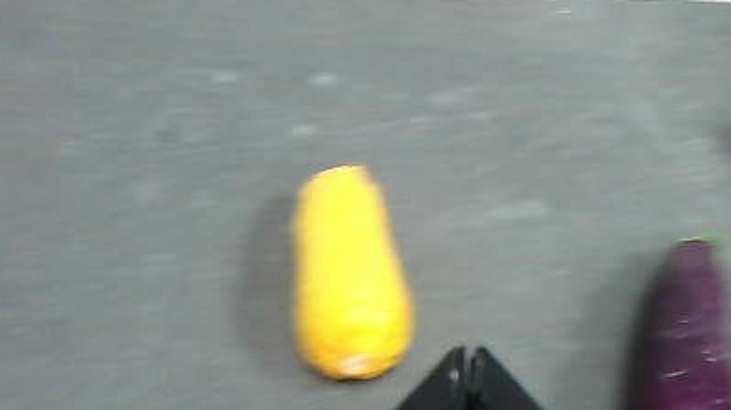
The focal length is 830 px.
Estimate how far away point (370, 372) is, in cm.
32.9
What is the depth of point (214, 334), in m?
0.349
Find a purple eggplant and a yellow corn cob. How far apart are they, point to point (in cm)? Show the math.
Purple eggplant: pixel (682, 399), depth: about 30.1 cm
Yellow corn cob: pixel (354, 307), depth: about 32.2 cm
Offset across the image: about 12.6 cm
Depth offset = 32.2 - 30.1 = 2.1 cm
Total distance = sqrt(offset across the image^2 + depth offset^2) = sqrt(12.6^2 + 2.1^2) = 12.8 cm
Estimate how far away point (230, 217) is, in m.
0.418
